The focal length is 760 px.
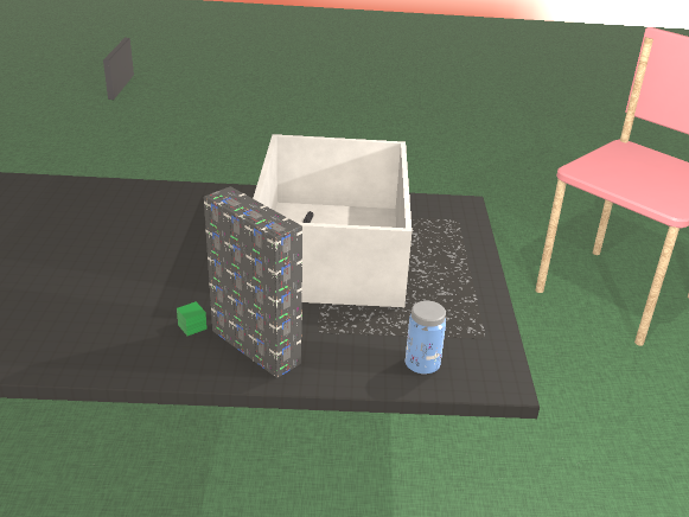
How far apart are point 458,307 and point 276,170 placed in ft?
1.813

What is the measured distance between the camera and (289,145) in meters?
1.715

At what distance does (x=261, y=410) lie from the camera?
6.832 ft

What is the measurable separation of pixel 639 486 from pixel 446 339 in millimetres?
867

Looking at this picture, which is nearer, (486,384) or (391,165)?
(486,384)

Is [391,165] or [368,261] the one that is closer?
[368,261]

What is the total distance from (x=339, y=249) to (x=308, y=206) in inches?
15.87

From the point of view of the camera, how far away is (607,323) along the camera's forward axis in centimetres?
247.2

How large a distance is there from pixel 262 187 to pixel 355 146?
0.980ft

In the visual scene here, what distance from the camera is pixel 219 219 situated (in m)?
1.226

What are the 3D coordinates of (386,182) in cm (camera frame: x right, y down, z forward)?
(9.6, -17.7, 175.4)

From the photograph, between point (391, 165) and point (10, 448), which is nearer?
point (391, 165)

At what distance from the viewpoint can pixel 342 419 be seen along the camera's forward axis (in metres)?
2.065

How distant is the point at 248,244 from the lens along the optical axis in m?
1.194

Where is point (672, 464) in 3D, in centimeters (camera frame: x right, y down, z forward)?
(85.7, 53.7, 196.2)

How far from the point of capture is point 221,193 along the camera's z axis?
1245 millimetres

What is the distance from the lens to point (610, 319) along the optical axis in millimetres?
2489
